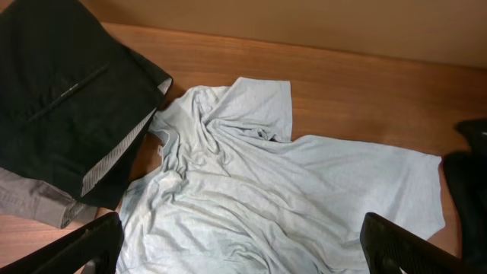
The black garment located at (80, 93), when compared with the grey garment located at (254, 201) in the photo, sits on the left.
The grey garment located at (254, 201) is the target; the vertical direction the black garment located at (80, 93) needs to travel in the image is down.
